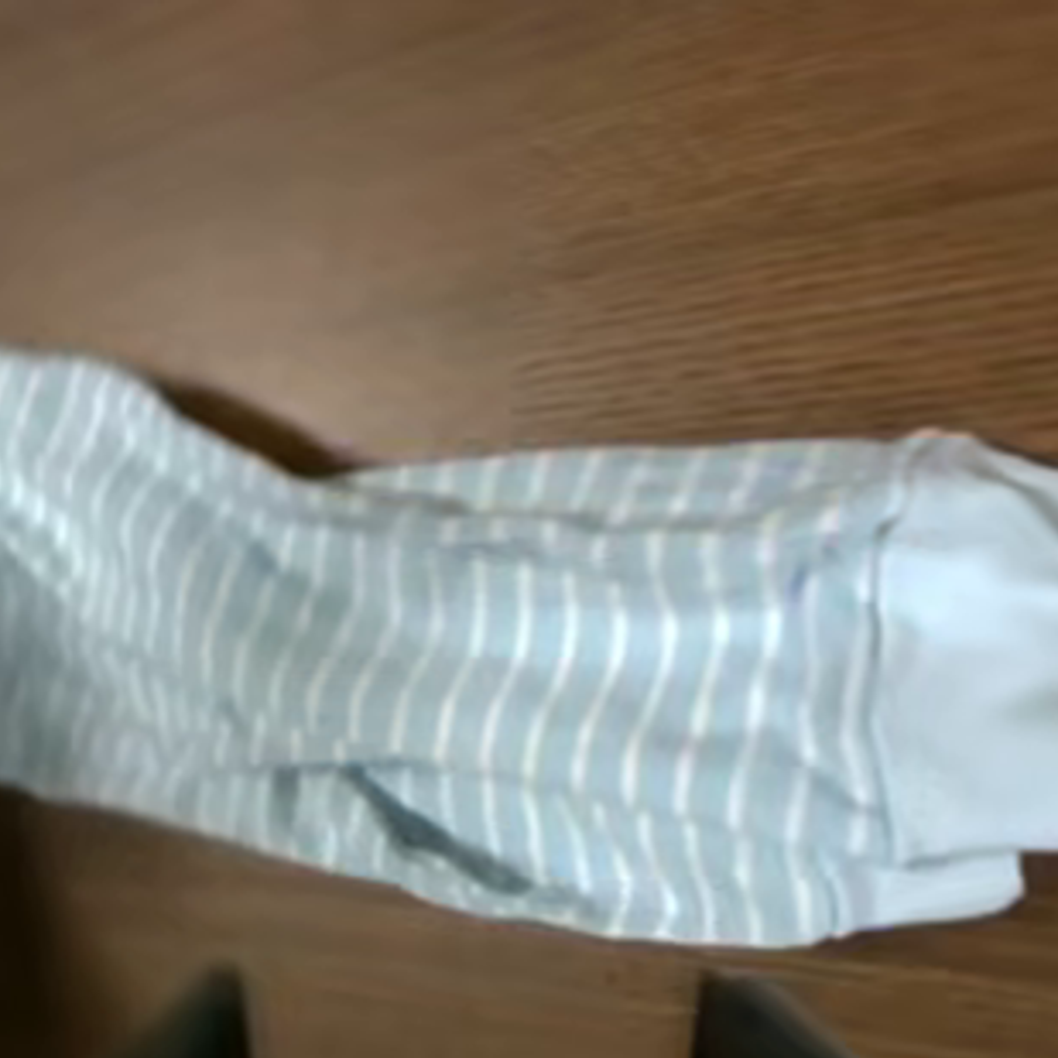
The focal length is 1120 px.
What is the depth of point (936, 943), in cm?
19.4
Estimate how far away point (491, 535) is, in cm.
22.8
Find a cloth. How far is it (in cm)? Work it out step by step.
Pixel: (672, 696)
Edges: (467, 908), (510, 455)
Span in the image = √((510 - 467)² + (908 - 455)²) = 455 px
Physical span ≈ 9.4 cm
Distance from the camera = focal length × physical span / span in the image = 1120 × 9.4 / 455 = 23.1 cm
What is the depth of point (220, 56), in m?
0.276
